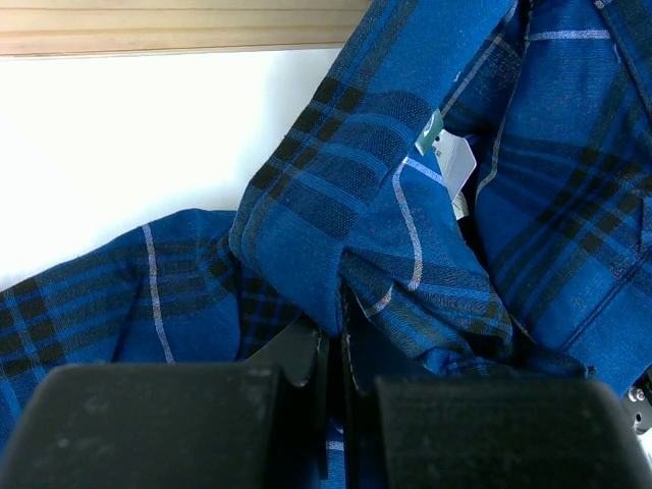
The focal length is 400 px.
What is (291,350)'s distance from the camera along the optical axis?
0.087 meters

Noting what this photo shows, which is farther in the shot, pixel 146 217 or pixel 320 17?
pixel 320 17

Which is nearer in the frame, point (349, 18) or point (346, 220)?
point (346, 220)

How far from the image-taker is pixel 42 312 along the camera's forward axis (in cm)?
17.7

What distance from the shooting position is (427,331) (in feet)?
0.463

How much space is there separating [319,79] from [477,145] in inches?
5.11

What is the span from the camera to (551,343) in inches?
6.56

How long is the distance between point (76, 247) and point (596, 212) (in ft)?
0.835

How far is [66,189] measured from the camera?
0.707ft

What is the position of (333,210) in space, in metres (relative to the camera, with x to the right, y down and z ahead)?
(0.001, -0.009, 0.102)

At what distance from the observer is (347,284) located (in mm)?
134

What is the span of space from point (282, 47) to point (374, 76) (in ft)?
0.641

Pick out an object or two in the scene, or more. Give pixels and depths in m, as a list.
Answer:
- blue shirt [408, 214]: 0.146 m

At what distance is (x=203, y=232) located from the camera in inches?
8.66

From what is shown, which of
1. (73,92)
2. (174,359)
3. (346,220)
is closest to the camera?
(346,220)

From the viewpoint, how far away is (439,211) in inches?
6.12

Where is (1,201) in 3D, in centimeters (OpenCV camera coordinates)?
(-17.1, -2.3, 20.4)

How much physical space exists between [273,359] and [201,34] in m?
0.227
